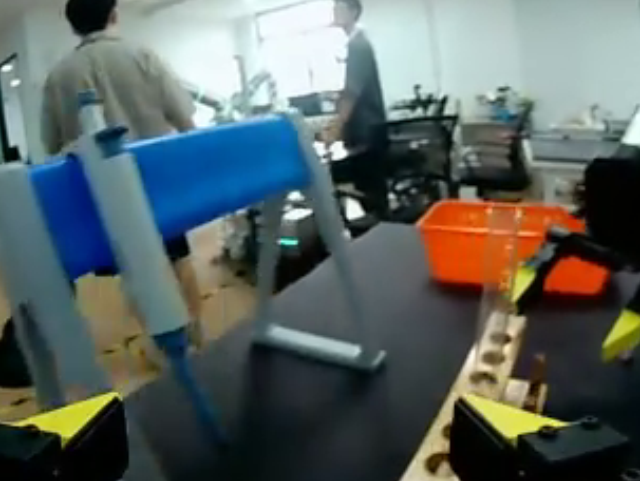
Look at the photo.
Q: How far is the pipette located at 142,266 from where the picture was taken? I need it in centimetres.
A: About 22.8 cm.
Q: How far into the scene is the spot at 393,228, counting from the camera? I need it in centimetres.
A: About 92.4 cm.
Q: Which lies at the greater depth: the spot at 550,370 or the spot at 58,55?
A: The spot at 58,55.
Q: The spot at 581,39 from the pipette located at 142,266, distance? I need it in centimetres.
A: About 544.0 cm.
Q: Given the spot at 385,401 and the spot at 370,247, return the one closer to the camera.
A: The spot at 385,401.
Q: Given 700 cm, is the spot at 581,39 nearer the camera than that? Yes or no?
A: Yes.
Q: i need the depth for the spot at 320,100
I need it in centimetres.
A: About 594.7 cm.
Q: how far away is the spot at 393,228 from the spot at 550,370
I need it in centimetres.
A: About 54.0 cm.
